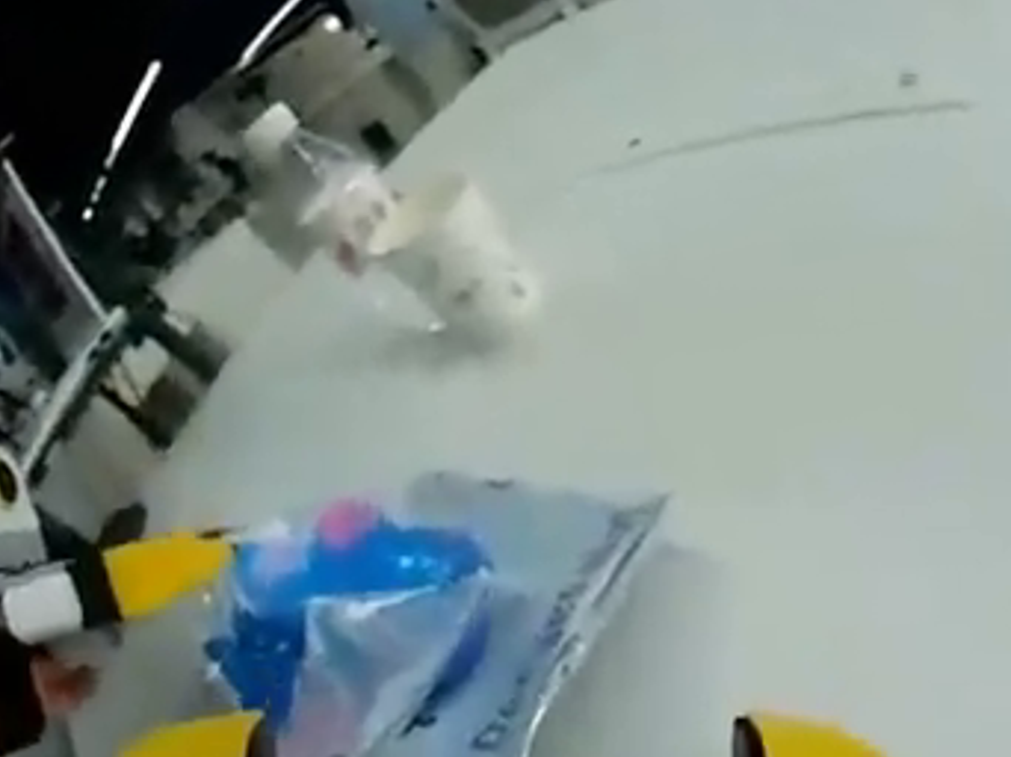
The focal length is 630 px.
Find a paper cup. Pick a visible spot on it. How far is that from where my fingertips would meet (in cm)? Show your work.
Where the fingertips would meet: at (541, 697), depth ≈ 12.8 cm
Paper cup: at (444, 246), depth ≈ 29.9 cm
Ahead = object depth - fingertip depth = 29.9 - 12.8 = 17.1 cm
Right of the fingertips ≈ -3.3 cm
Down from the fingertips ≈ -15.2 cm
Total distance = √(ahead² + right² + down²) = √(17.1² + (-3.3)² + (-15.2)²) = 23.1 cm
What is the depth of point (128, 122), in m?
3.933
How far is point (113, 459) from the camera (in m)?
1.719
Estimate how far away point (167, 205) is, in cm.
444.1
